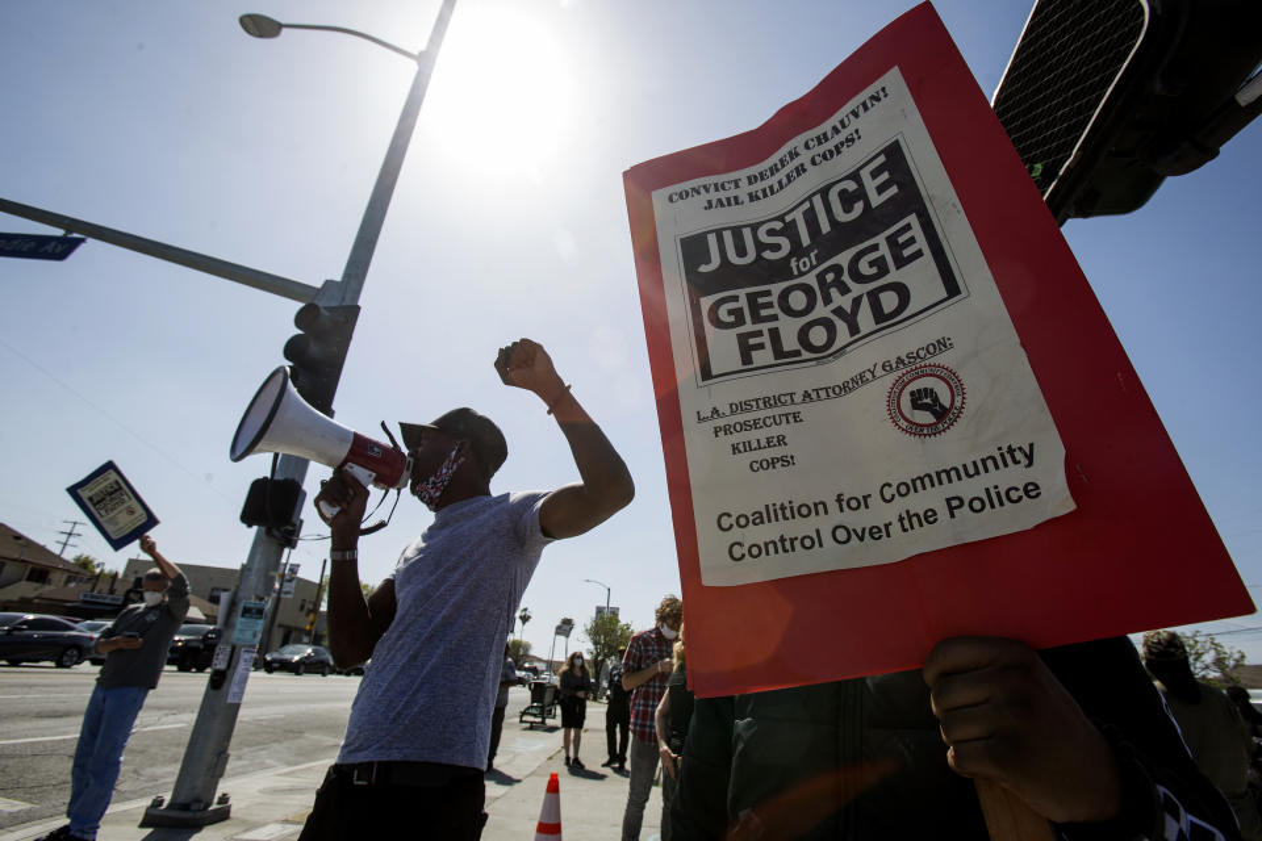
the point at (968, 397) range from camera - 32.6 inches
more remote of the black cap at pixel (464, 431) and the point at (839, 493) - the black cap at pixel (464, 431)
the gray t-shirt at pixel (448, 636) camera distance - 57.2 inches
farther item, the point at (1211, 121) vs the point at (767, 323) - the point at (1211, 121)
